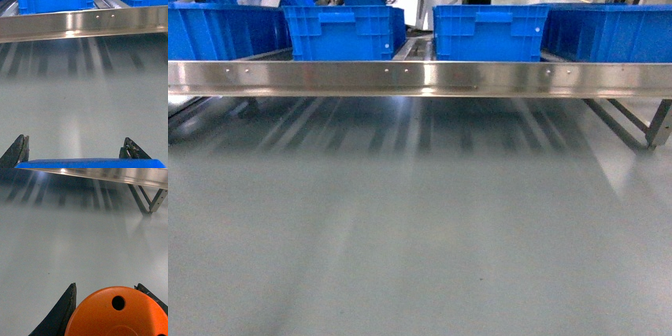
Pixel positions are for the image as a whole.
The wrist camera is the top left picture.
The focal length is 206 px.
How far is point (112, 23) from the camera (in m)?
0.795
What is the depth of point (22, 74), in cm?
115.5
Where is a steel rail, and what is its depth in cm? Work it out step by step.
Location: (46, 22)
Opposite edges: (54, 12), (56, 38)
Size in pixels = sqrt((56 - 54)**2 + (38 - 12)**2) = 26 px
Real size ~ 9.7 cm
Distance from the camera = focal length * real size / size in pixels = 206 * 9.7 / 26 = 76.9 cm
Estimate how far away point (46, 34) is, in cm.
81.8
